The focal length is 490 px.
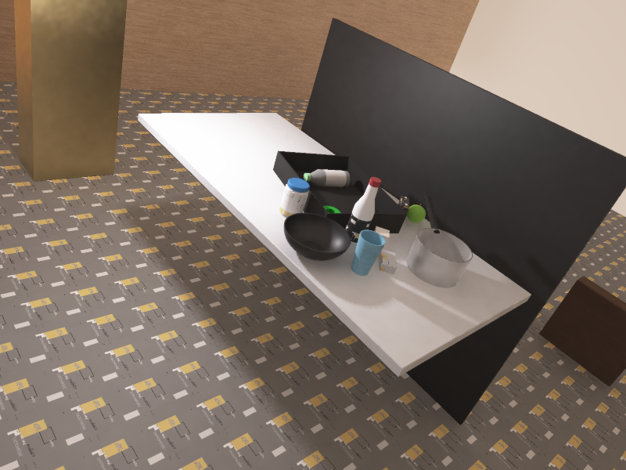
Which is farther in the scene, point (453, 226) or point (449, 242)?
point (453, 226)

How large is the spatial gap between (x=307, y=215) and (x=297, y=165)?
405mm

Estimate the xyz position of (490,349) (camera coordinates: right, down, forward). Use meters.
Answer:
(0.681, 0.441, 1.884)

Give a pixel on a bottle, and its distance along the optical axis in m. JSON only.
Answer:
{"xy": [328, 178], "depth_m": 1.702}

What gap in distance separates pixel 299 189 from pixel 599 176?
92.5 cm

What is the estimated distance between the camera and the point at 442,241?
151.5 centimetres

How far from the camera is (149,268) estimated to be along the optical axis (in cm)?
231.8

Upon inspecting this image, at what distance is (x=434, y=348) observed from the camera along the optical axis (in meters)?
1.17

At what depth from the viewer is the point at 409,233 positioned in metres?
1.64

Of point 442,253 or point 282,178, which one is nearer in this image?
point 442,253

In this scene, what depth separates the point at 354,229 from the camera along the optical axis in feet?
4.54

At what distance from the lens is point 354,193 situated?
5.801 feet

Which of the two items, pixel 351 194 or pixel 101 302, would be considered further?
pixel 101 302

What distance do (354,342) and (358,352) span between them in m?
0.06

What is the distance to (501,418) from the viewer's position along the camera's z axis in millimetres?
2144

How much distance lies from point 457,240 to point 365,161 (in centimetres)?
79.6

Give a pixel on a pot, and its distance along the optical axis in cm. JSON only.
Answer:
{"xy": [441, 246], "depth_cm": 152.2}

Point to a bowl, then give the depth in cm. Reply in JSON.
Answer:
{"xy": [316, 236], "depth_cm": 142.8}

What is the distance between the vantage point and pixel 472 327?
128.8cm

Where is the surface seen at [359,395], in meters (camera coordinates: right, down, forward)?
(0.193, 0.662, 2.028)

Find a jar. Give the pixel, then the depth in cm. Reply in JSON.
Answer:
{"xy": [294, 197], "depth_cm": 145.1}
